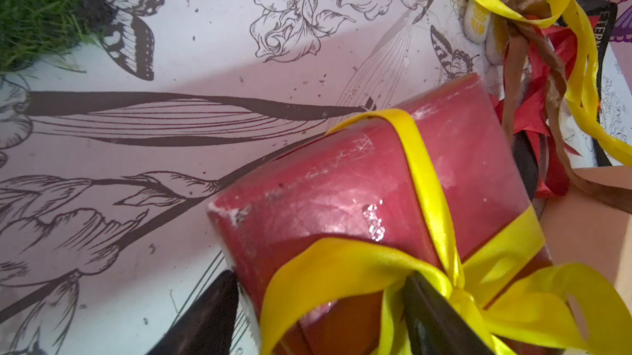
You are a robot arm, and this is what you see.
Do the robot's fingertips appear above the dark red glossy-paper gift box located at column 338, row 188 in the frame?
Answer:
No.
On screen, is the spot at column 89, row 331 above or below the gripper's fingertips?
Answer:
The spot at column 89, row 331 appears below the gripper's fingertips in the image.
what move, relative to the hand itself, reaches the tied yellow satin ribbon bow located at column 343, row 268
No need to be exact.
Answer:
The move is 1 cm right, 2 cm up and 1 cm back.
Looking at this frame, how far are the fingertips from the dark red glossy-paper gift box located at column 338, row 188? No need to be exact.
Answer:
Close to 4 cm.
